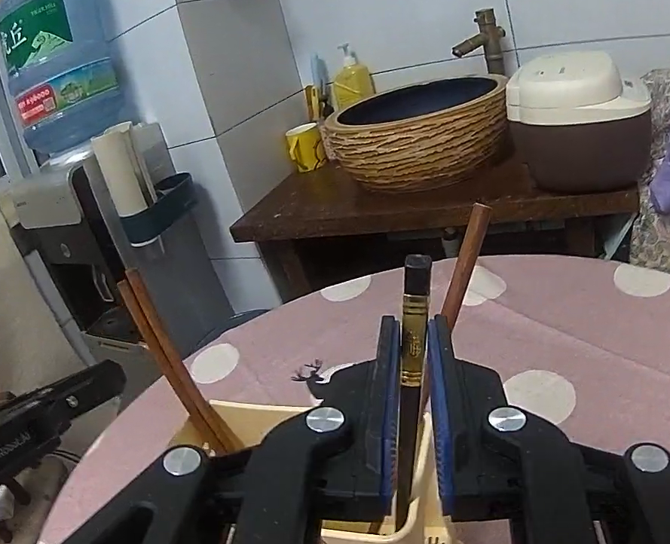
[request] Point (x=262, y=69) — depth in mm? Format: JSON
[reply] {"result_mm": 1067}
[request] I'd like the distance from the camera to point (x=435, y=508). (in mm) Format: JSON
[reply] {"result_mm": 202}
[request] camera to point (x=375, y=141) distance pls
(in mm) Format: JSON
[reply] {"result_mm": 770}
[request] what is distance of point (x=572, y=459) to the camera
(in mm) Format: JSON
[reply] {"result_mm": 62}
